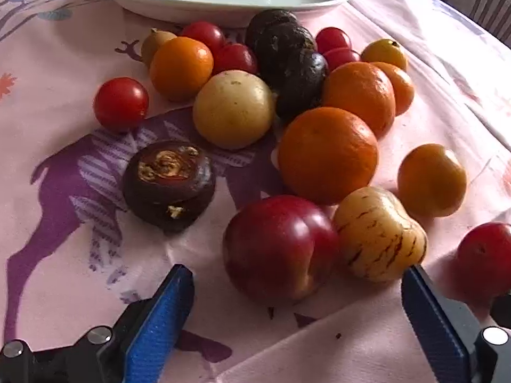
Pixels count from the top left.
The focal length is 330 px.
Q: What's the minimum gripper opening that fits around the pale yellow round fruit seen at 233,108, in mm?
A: 40 millimetres
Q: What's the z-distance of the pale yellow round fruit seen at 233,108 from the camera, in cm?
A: 14.9 centimetres
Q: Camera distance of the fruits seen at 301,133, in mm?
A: 144 millimetres
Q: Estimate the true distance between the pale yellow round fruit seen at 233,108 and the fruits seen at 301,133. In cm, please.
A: 3.5 centimetres
